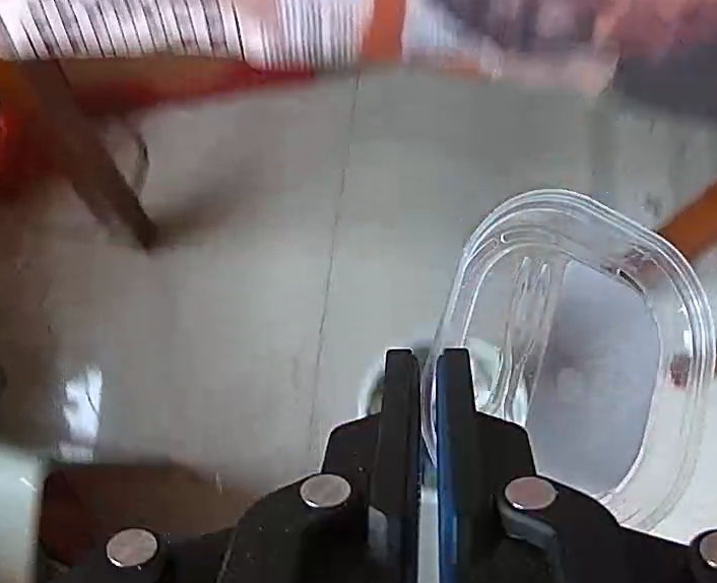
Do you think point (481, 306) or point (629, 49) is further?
point (629, 49)

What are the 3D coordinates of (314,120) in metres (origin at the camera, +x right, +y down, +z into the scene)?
(-0.071, -0.261, 0.930)

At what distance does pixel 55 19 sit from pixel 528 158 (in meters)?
0.770

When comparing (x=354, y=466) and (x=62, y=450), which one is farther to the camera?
(x=62, y=450)

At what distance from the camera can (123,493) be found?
76.2 cm

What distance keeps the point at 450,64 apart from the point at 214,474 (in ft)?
2.063

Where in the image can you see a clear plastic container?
[583, 351]

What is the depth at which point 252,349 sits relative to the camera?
0.829 meters

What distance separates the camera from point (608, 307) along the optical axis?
5.89 inches

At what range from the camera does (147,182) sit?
88.3 centimetres

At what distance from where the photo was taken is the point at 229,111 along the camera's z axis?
0.923 m

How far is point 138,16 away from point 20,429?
0.668 m

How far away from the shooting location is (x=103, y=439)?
778 millimetres

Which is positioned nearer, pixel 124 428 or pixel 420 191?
pixel 124 428

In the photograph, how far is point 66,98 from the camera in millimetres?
512

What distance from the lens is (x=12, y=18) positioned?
31.8 centimetres

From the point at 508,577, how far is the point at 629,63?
315 millimetres

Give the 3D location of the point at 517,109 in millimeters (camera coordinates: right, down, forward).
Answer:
(258, -297, 962)
